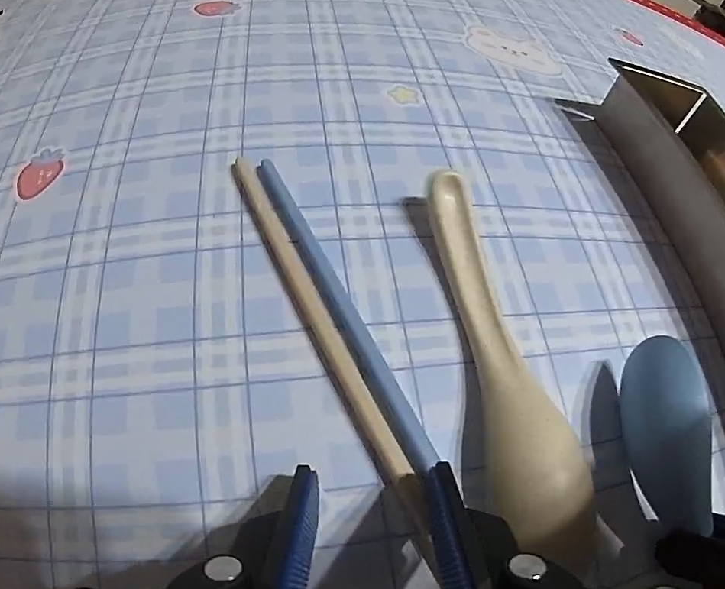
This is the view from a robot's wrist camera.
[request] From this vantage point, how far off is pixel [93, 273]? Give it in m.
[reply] 0.15 meters.
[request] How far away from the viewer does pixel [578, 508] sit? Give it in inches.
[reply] 4 inches.
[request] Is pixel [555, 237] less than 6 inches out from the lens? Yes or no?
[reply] No.
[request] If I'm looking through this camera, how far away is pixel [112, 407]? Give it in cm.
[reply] 13 centimeters.
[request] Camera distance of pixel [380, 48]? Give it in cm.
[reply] 24 centimeters.
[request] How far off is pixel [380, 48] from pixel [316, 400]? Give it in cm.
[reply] 20 centimeters.
